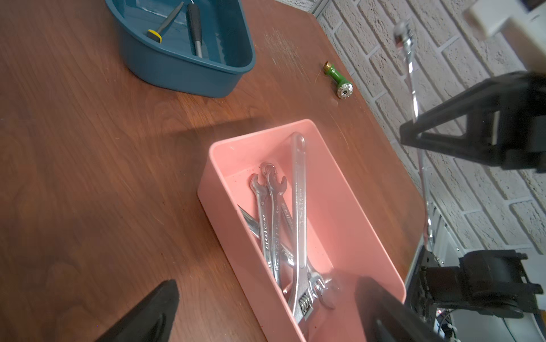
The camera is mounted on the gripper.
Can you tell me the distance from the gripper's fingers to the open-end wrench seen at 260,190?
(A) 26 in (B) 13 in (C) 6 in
C
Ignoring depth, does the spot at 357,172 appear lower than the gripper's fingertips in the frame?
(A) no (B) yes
A
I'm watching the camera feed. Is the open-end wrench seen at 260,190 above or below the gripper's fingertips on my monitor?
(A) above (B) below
A
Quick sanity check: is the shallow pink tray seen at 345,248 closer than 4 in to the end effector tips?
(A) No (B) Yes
A
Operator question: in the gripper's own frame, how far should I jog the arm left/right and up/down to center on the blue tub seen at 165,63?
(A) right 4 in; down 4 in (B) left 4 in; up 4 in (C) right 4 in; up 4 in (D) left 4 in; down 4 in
B
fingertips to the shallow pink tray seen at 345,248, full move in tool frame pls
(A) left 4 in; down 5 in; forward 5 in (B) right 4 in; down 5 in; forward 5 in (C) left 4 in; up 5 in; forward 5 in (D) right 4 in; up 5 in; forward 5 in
B
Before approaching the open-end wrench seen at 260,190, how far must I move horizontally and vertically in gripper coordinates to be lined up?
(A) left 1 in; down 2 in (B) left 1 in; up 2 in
A
